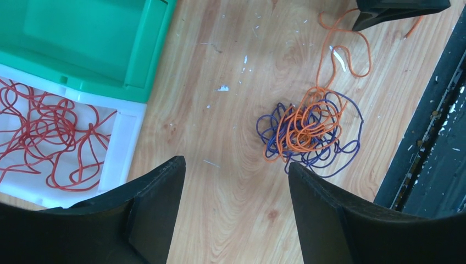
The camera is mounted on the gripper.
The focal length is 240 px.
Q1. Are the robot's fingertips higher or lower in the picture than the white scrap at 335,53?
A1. In the picture, the robot's fingertips appear lower than the white scrap at 335,53.

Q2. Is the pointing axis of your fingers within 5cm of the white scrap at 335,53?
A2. no

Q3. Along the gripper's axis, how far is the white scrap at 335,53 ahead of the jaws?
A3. About 16.7cm, forward only.

